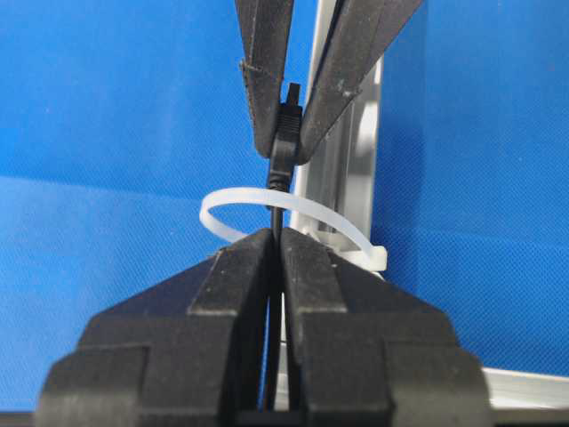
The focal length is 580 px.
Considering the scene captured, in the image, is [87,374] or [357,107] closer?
[87,374]

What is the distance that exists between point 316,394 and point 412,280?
168 mm

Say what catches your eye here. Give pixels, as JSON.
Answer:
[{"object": "thin black wire", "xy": [276, 213]}]

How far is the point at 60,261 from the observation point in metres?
0.234

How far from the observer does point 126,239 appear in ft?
0.778

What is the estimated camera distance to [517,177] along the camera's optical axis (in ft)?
0.802

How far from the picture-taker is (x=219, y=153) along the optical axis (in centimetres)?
25.2

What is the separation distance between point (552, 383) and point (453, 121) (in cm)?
11.9

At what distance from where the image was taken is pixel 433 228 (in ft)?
0.776

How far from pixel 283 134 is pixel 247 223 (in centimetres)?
7.6

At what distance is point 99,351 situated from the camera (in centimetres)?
7.2

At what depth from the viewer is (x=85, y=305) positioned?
0.227 metres

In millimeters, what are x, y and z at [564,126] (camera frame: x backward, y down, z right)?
(-253, -42, 125)

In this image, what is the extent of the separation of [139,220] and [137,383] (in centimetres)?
17.9

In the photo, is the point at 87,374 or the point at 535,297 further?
the point at 535,297

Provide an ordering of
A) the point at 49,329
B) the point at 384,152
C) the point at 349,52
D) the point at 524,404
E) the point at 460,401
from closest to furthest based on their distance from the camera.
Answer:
the point at 460,401
the point at 349,52
the point at 524,404
the point at 49,329
the point at 384,152

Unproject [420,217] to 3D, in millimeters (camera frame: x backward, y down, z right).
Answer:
(-239, -2, 58)

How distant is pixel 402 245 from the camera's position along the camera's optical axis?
234 mm
